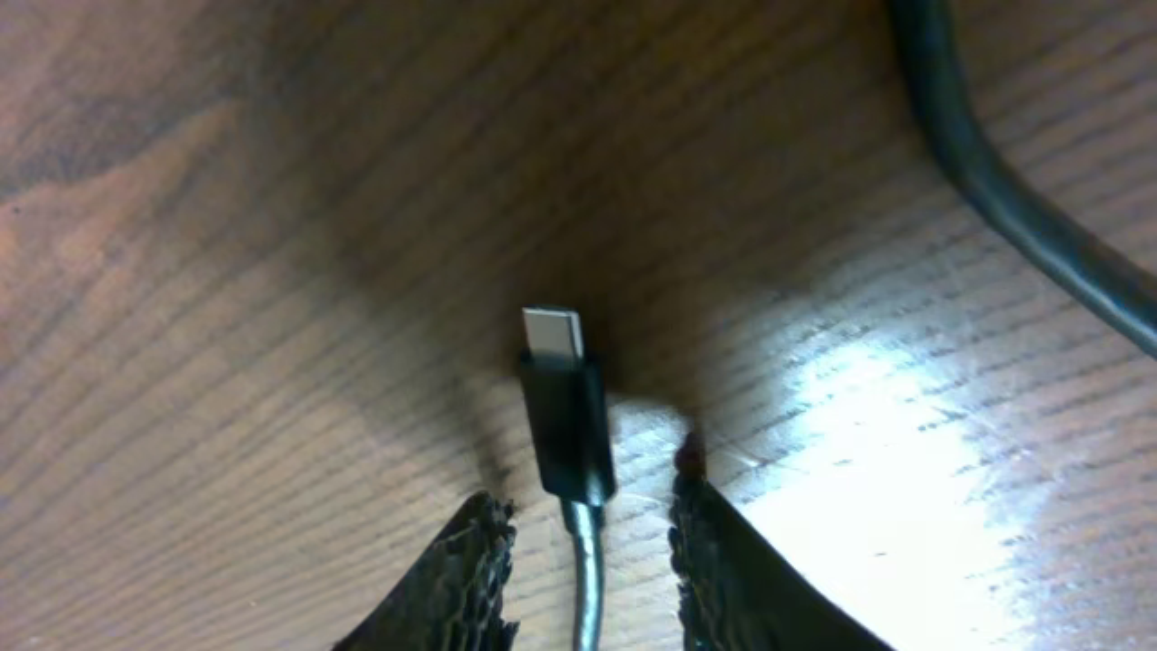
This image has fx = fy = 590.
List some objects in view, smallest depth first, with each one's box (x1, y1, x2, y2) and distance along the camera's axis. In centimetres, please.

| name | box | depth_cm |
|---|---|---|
| black USB cable | [888, 0, 1157, 358] | 6.8 |
| black USB cable | [521, 306, 616, 651] | 8.1 |

